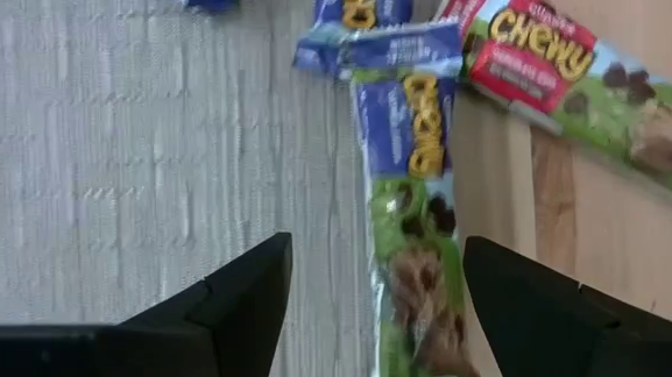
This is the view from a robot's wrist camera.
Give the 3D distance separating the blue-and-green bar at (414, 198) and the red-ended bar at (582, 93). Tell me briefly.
Around 6.6 cm, point to point.
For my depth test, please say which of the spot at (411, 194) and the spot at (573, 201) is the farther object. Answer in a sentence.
The spot at (573, 201) is the more distant one.
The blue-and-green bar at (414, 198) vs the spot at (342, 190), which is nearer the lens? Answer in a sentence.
That would be the blue-and-green bar at (414, 198).
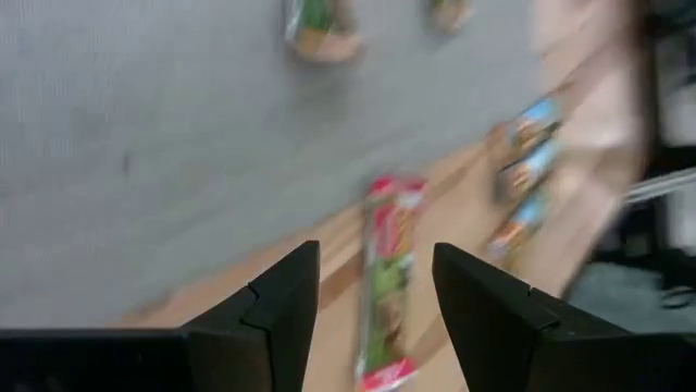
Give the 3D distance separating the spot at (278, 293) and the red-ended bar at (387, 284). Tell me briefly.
Around 16.1 cm, point to point.
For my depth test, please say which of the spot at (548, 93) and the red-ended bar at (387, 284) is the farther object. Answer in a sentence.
The spot at (548, 93) is the more distant one.
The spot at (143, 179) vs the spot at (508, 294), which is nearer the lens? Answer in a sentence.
That would be the spot at (508, 294).
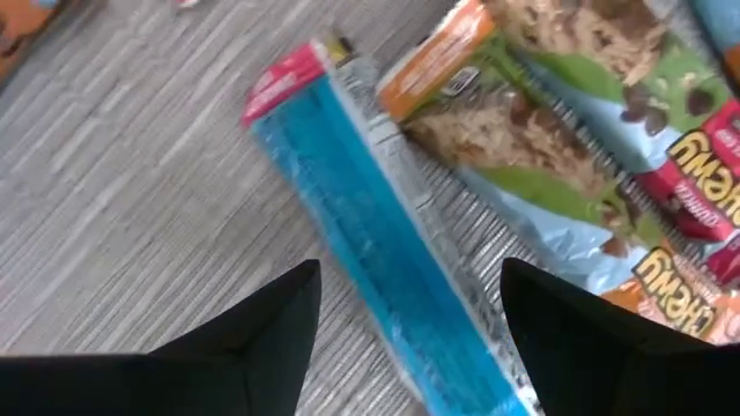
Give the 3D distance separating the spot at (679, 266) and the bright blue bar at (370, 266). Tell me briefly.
Around 9.1 cm, point to point.
